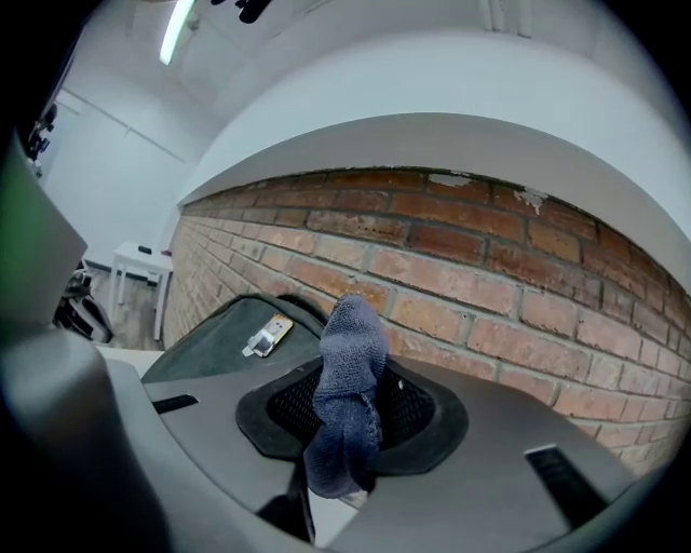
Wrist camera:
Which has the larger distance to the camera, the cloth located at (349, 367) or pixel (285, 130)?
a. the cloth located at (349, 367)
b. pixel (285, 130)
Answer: b. pixel (285, 130)
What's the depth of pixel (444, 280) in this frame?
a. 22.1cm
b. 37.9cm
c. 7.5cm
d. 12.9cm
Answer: a. 22.1cm
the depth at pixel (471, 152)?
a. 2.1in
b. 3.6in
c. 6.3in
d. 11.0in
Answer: c. 6.3in
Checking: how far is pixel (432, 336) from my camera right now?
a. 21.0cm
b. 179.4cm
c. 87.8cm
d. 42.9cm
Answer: a. 21.0cm
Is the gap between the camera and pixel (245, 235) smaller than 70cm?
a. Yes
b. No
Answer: a. Yes
